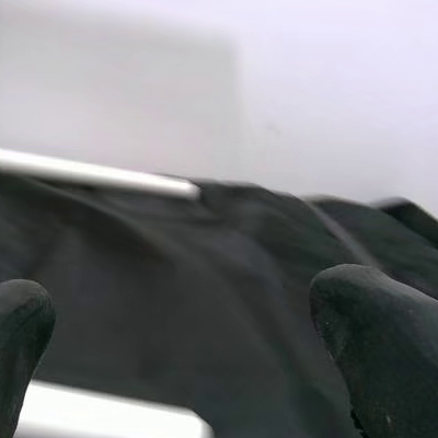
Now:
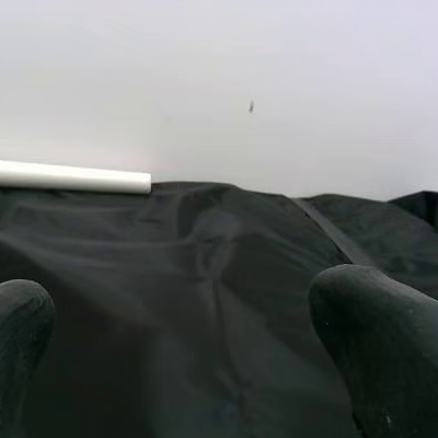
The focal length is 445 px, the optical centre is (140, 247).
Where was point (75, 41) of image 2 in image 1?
[130, 65]
